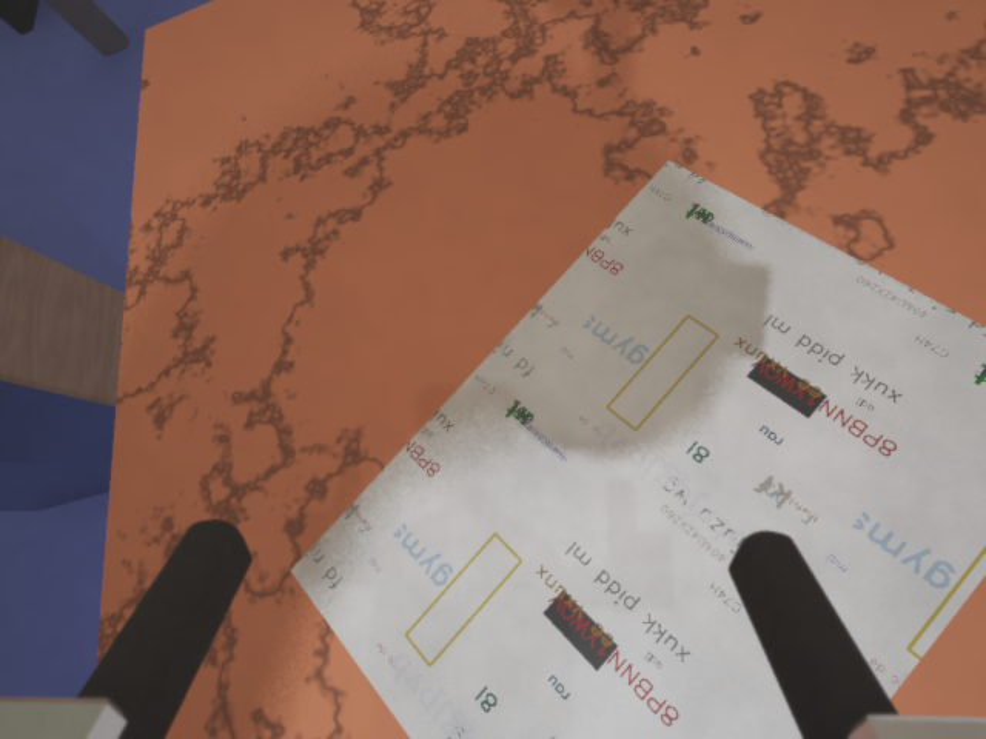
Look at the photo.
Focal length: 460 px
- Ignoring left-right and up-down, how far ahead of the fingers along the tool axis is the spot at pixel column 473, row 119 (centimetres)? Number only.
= 27.3
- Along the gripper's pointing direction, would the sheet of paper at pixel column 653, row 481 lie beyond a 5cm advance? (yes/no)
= yes
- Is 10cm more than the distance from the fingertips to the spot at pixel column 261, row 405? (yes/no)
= no
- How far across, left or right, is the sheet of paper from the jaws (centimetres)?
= 7.2 to the right
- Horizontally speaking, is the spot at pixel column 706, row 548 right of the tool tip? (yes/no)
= yes
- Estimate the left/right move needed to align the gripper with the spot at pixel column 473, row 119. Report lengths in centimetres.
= 1.5 to the left
